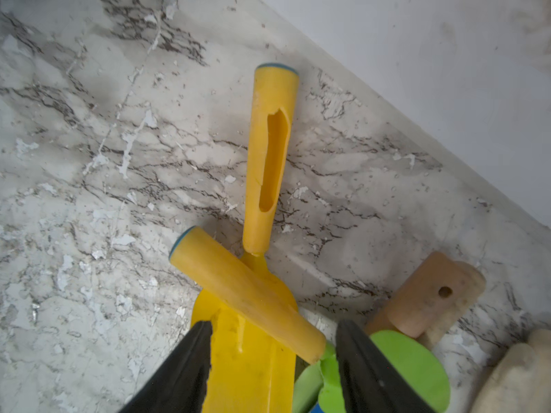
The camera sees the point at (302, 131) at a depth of 15.7 centimeters.
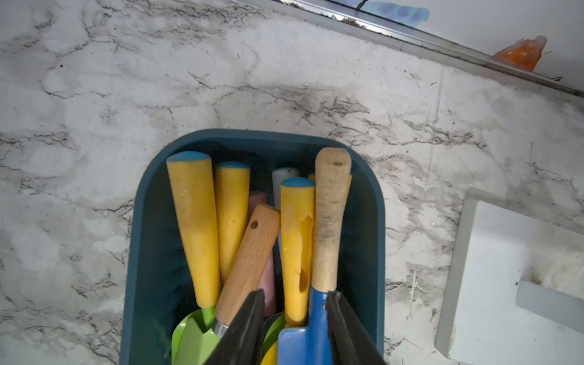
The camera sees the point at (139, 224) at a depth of 12.5 centimeters.
